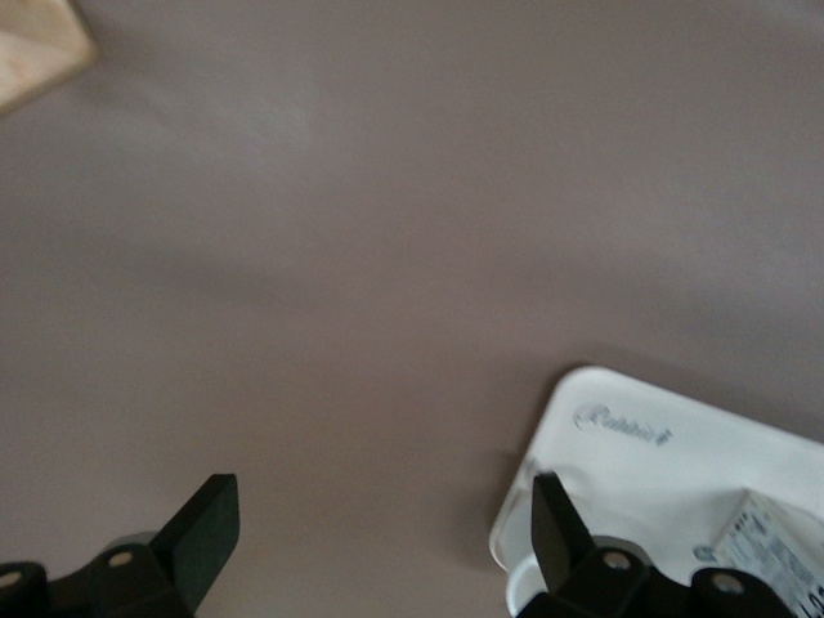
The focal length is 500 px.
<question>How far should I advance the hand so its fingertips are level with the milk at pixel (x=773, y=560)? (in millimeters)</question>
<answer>Roughly 225mm.</answer>
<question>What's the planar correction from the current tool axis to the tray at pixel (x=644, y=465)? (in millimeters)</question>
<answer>Shift 219mm right and 101mm down.</answer>
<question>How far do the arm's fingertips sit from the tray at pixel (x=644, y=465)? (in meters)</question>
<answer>0.373m in a straight line.</answer>
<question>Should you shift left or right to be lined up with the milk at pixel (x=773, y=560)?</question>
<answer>That's right.</answer>
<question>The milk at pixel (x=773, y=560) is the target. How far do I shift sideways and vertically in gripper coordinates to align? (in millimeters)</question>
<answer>It's 300mm right and 158mm down.</answer>
